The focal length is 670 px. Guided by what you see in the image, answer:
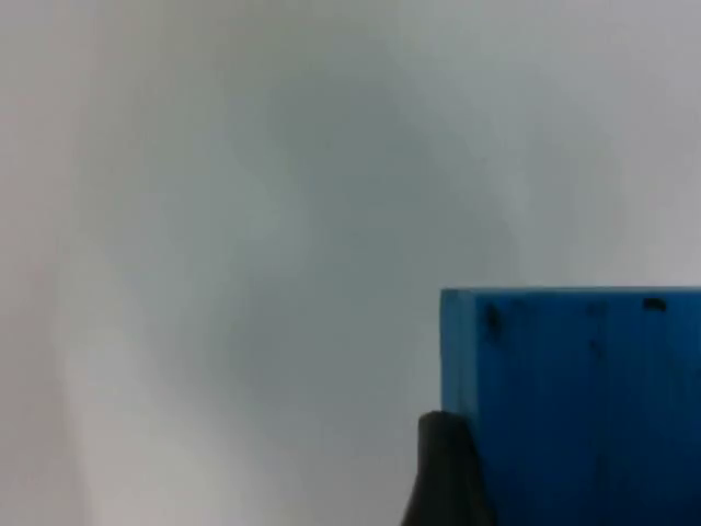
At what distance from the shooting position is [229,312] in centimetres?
23.3

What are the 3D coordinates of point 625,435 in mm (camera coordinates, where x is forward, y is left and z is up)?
(96, -39, -22)

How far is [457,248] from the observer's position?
23.4cm

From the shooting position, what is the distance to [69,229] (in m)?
0.233

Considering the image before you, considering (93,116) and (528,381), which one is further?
(93,116)

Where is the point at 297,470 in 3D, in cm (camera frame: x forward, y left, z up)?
(23.0, 1.8, -6.5)

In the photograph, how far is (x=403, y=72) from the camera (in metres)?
0.237

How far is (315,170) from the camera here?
9.25 inches

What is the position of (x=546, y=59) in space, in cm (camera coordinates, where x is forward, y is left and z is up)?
(23.7, -6.9, 7.8)

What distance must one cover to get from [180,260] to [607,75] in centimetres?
16.3

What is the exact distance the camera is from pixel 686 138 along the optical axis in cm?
23.7

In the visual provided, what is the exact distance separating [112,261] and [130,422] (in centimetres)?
5.6

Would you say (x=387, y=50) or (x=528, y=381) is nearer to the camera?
(x=528, y=381)

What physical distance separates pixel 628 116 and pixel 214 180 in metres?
0.147

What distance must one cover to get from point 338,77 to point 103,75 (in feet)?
0.270

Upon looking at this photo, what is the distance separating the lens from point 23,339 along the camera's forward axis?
0.759ft

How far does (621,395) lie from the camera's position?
0.096 meters

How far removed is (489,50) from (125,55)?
0.419ft

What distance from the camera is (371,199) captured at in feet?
0.770

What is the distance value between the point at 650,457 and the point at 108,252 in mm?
190

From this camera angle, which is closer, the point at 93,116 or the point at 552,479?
the point at 552,479
